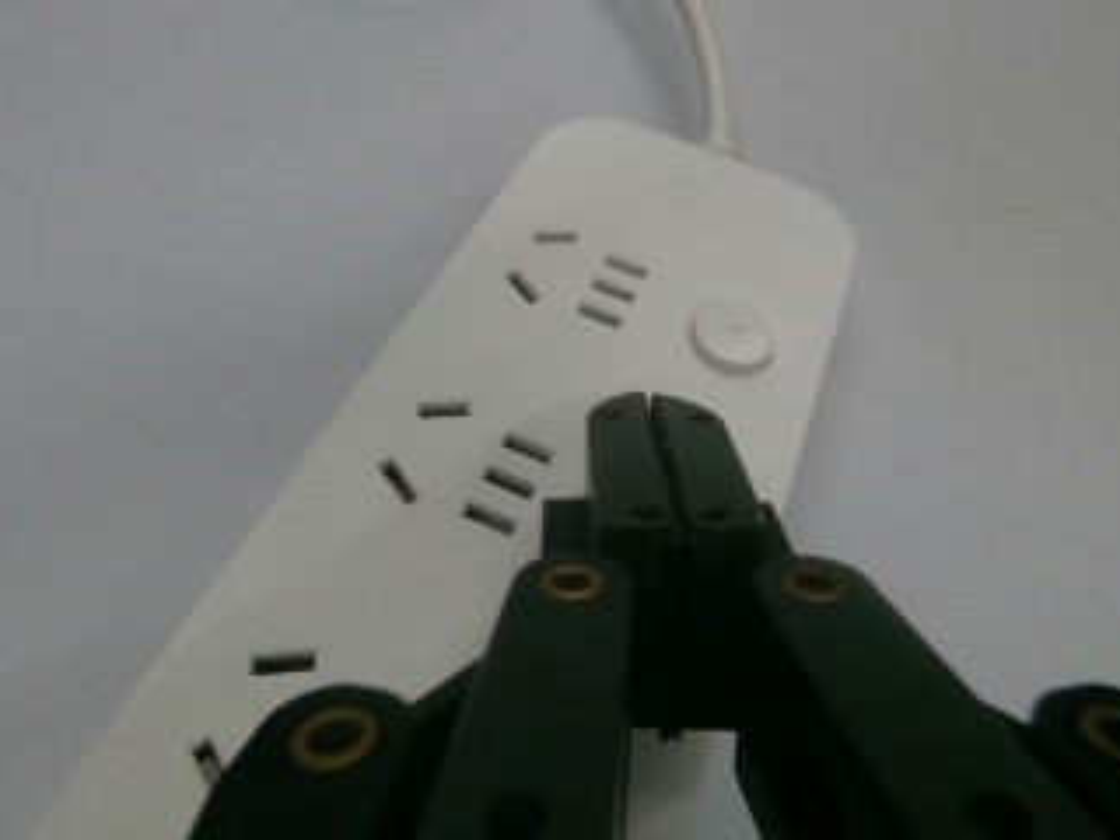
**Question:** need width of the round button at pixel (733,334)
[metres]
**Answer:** 0.014 metres

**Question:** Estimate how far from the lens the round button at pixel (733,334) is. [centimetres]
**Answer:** 12.7 centimetres

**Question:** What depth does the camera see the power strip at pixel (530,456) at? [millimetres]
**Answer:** 114 millimetres

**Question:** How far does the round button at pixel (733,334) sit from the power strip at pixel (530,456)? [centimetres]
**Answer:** 4.1 centimetres

